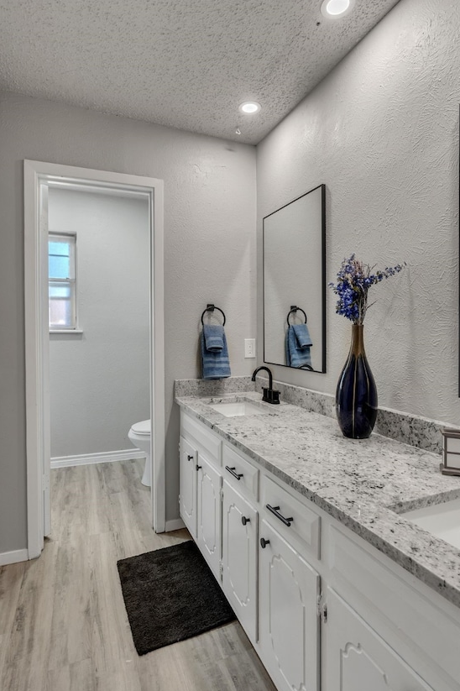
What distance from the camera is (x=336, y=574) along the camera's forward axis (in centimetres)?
98

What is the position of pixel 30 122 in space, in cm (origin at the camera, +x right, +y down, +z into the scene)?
(-109, -123, 223)

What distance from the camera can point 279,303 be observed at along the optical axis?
246 cm

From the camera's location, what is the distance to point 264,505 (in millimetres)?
1361

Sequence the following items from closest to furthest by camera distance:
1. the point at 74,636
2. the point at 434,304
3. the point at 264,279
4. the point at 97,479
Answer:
the point at 434,304 → the point at 74,636 → the point at 264,279 → the point at 97,479

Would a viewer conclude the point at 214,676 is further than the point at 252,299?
No

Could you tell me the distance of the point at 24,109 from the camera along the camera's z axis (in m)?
2.21

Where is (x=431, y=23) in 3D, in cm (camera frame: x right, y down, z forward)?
(71, -113, 140)

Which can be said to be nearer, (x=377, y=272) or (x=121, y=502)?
(x=377, y=272)

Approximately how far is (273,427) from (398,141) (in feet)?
4.14

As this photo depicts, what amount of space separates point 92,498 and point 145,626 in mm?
1476

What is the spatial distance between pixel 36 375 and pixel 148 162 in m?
1.45

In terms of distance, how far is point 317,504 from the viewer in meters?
1.02

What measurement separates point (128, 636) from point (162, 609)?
0.19 m

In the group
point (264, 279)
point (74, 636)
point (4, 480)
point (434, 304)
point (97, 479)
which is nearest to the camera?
point (434, 304)

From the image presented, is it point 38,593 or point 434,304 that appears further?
point 38,593

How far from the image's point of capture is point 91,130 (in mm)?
2357

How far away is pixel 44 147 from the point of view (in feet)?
7.41

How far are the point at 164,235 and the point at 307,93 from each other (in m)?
1.12

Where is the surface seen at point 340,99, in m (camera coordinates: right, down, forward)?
(0.53, -1.17, 1.90)

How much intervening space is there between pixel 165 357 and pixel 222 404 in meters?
0.47

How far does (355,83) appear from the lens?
5.89 feet

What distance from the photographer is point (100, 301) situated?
3788 millimetres
